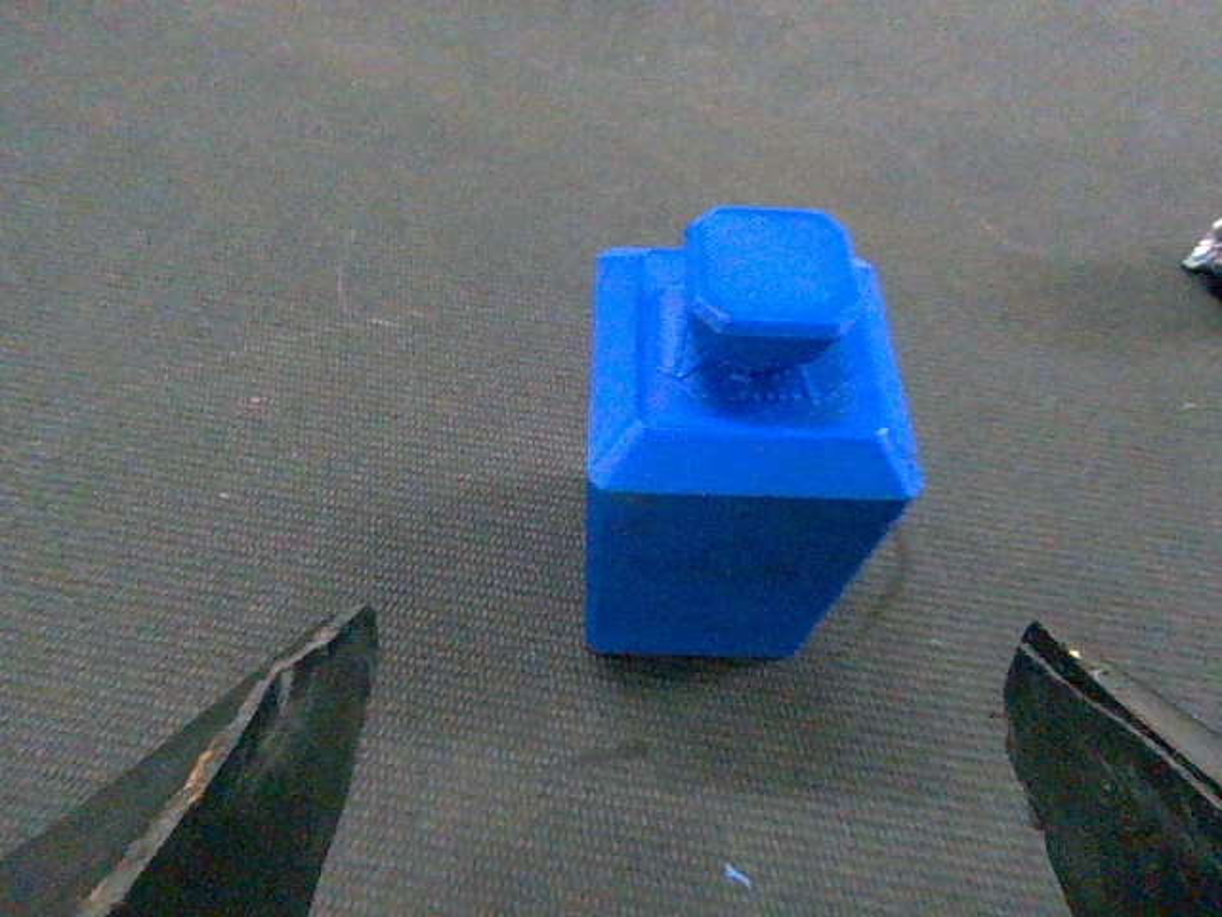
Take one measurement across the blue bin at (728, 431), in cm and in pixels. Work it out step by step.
Physical size ≈ 4.5 cm
Edges: (588, 429), (911, 435)
Size in the image = √((911 − 588)² + (435 − 429)²) = 323 px
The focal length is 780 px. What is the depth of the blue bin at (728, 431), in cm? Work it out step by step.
Distance = focal length × physical size / size in the image = 780 × 4.5 / 323 = 10.9 cm
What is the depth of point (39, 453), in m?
0.18
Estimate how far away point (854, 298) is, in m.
0.10
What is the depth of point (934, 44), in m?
0.32
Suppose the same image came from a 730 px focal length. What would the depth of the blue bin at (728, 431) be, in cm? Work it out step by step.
Distance = focal length × physical size / size in the image = 730 × 4.5 / 323 = 10.2 cm
